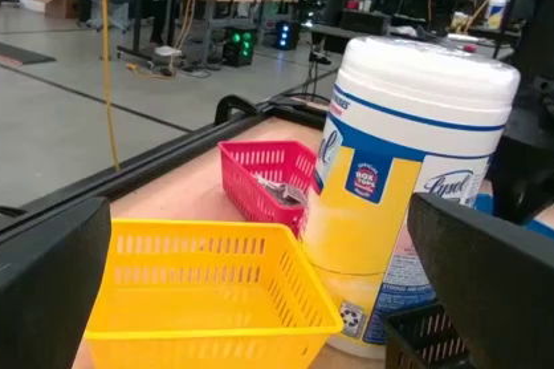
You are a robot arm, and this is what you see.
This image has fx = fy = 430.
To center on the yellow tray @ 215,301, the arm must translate left.
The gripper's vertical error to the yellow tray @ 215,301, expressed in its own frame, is 18 cm down.
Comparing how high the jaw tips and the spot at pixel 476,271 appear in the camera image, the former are higher.
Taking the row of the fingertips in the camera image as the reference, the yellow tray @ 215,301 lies below it.
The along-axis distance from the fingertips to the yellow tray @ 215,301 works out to 17 cm.
